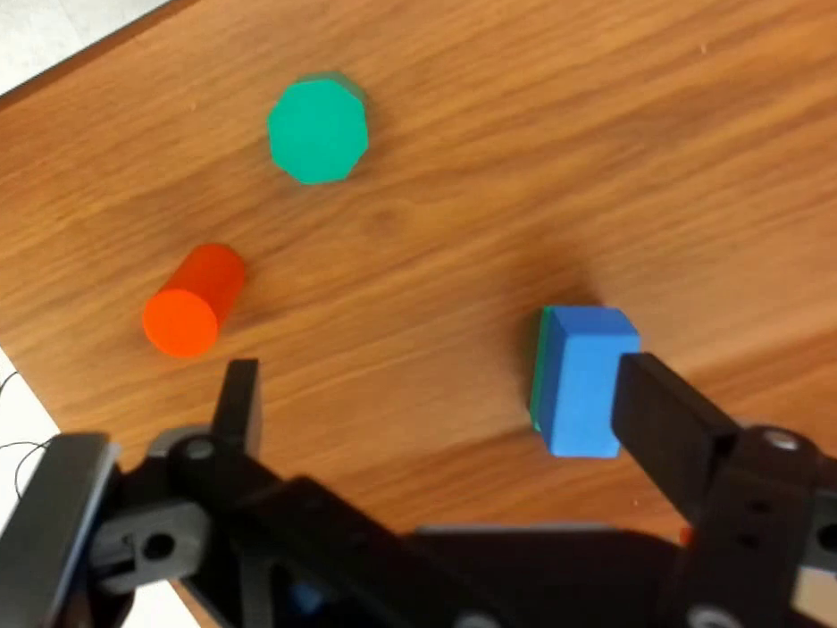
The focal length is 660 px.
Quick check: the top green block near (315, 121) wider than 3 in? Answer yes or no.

no

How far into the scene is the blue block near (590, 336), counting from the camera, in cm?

26.5 cm

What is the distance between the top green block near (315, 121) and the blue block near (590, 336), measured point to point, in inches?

5.5 in

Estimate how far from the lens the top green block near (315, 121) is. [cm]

24.4 cm

